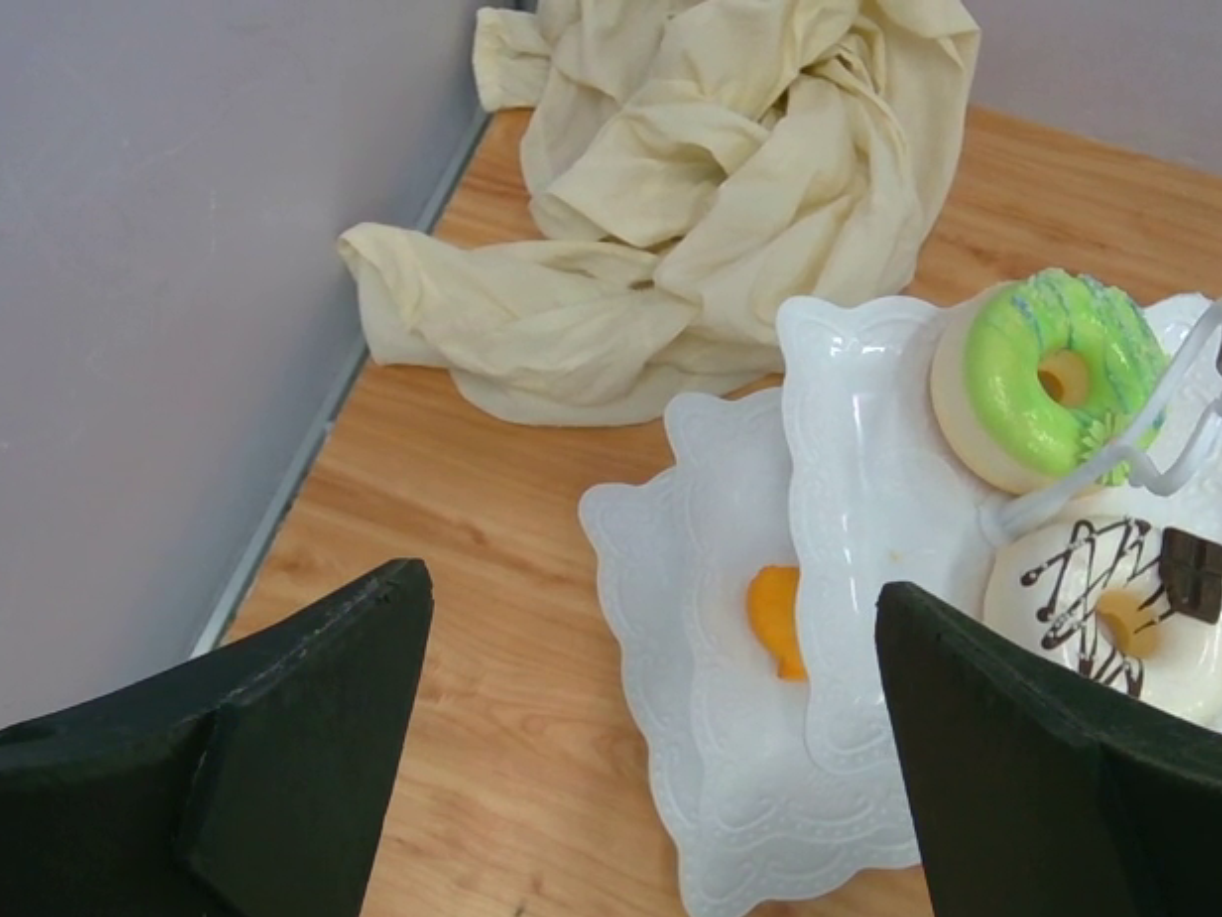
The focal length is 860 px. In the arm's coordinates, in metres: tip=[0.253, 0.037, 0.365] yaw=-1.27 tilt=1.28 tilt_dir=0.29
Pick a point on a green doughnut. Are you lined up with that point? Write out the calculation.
Green doughnut: pixel (1052, 316)
Spot straight below the gripper: (628, 773)
Offset right in the picture ~ 0.115 m
Offset up in the picture ~ 0.103 m
Picture right, in the arm's axes = (cos(yaw), sin(yaw)) = (cos(-1.27), sin(-1.27)) = (0.296, -0.955)
Picture up, in the arm's axes = (-sin(yaw), cos(yaw)) = (0.955, 0.296)
Move = offset right * picture right + offset up * picture up = 0.115 * (0.296, -0.955) + 0.103 * (0.955, 0.296) = (0.132, -0.079) m
Goal = tip + move = (0.253, 0.037) + (0.132, -0.079) = (0.385, -0.042) m
Distance to move = sqrt(0.132**2 + (-0.079)**2) = 0.154 m
Lined up (within 0.02 m)? 0.154 >= 0.02, so no
